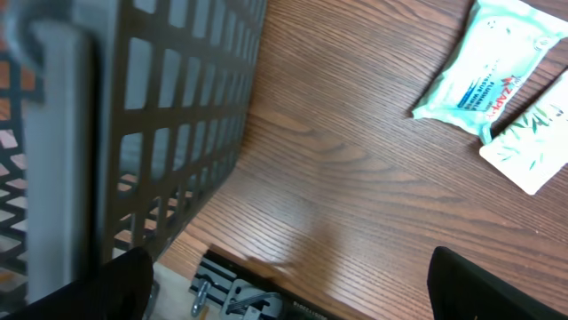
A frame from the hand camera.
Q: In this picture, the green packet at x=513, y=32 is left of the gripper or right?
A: right
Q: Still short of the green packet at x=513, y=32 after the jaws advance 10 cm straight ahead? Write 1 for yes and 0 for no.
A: 1
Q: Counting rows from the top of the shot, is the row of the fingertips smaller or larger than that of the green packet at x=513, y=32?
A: larger
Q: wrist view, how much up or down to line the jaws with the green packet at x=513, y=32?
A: 6.3 cm up
